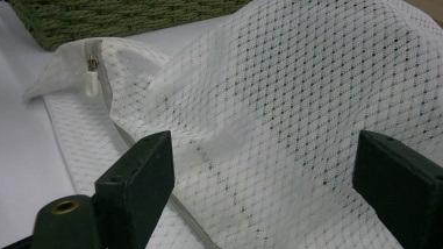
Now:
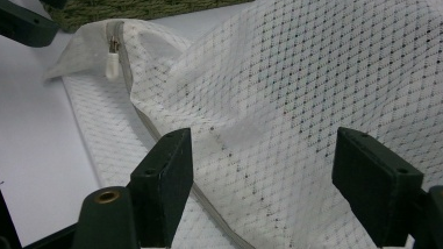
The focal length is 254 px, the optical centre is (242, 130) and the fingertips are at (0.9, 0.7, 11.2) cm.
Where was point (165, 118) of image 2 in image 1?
[144, 133]
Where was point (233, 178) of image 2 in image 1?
[213, 191]
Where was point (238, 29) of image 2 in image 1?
[215, 44]
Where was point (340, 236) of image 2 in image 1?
[319, 244]
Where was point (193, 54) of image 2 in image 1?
[171, 69]
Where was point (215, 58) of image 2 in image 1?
[193, 73]
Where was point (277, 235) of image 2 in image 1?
[258, 246]
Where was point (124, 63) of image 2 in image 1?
[103, 81]
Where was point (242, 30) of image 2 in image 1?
[218, 45]
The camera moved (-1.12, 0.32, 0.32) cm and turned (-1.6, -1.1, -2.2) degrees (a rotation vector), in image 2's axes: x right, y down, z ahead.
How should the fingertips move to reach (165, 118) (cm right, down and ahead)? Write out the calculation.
Match in image 1: (144, 133)
Lens distortion: small
Without the rotation = (144, 133) rotated by (1.6, 1.1, 2.2) degrees = (150, 122)
Shift in x = 150 - 165 = -15 px
Pixels from centre = 150 - 242 = -92 px
Depth = (focal length * move right - pixels from centre * move ahead) / shift = (254 * (-1.12) - (-92) * 0.32) / (-15) = (-284.48 - (-29.44)) / (-15) = -255.04 / (-15) = 17.0 cm
Right of the camera = (x - centre x) * depth / focal length = (165 - 242) * 17.0 / 254 = -5.2 cm
Down from the camera = (y - centre y) * depth / focal length = (118 - 130) * 17.0 / 254 = -0.8 cm
Offset = (right, down, depth) - fingertips = (-5.2, -0.8, 17.0) - (0.9, 0.7, 11.2) = (-6.1, -1.5, 5.8) cm
Would the fingertips close on that exact spot? no
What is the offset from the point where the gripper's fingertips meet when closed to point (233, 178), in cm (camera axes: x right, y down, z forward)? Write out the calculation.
Match in image 1: (213, 191)
Lens distortion: small
Without the rotation = (213, 191) rotated by (1.6, 1.1, 2.2) degrees = (216, 182)
Shift in x = 216 - 233 = -17 px
Pixels from centre = 216 - 242 = -26 px
Depth = (focal length * move right - pixels from centre * move ahead) / shift = (254 * (-1.12) - (-26) * 0.32) / (-17) = (-284.48 - (-8.32)) / (-17) = -276.16 / (-17) = 16.2 cm
Right of the camera = (x - centre x) * depth / focal length = (233 - 242) * 16.2 / 254 = -0.6 cm
Down from the camera = (y - centre y) * depth / focal length = (178 - 130) * 16.2 / 254 = 3.1 cm
Offset = (right, down, depth) - fingertips = (-0.6, 3.1, 16.2) - (0.9, 0.7, 11.2) = (-1.5, 2.4, 5.0) cm
Would the fingertips close on that exact spot? no
